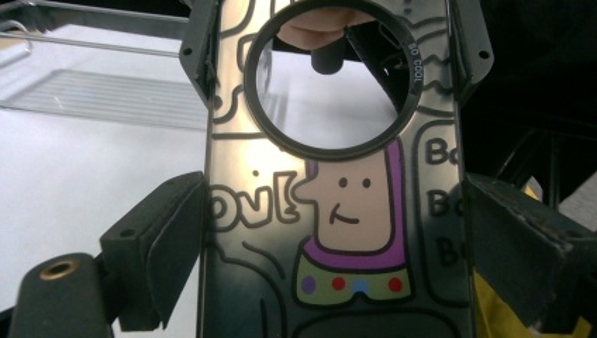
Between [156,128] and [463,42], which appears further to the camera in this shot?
[156,128]

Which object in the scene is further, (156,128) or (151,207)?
(156,128)

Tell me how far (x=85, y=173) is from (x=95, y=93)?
0.134 m

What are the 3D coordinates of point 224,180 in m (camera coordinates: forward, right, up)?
(0.089, -0.021, -0.004)

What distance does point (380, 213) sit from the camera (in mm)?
84

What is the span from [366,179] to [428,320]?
0.039m

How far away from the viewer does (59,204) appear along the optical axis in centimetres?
20.6

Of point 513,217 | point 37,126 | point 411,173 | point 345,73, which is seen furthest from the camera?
point 345,73

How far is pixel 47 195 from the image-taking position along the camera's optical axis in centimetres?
21.1

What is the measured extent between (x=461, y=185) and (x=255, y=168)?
2.30 inches

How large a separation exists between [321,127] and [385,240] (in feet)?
0.818

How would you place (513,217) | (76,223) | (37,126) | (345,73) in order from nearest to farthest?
(513,217)
(76,223)
(37,126)
(345,73)

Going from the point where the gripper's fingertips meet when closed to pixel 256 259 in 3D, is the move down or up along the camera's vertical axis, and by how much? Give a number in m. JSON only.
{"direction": "down", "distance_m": 0.018}

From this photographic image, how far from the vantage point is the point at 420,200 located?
0.084 metres

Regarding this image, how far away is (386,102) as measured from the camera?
1.290 feet

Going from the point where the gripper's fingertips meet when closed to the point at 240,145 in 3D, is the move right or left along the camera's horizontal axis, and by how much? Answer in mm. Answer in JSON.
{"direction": "left", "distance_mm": 29}

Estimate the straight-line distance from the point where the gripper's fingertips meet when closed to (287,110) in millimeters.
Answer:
241

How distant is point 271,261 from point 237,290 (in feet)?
0.038

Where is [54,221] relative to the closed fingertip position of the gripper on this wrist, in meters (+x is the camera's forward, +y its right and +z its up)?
(0.083, -0.168, -0.028)

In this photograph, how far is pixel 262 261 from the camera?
0.082m

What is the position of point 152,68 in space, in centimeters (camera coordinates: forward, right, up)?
(38.4, -18.3, 12.7)

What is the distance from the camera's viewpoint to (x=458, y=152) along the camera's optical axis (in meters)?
0.086

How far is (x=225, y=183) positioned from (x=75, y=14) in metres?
0.344

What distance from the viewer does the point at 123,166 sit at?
24.3 centimetres

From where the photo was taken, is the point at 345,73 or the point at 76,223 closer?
the point at 76,223

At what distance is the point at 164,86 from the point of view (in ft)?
1.151

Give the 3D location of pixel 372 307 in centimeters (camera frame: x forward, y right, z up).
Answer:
(7.9, 1.9, -3.6)
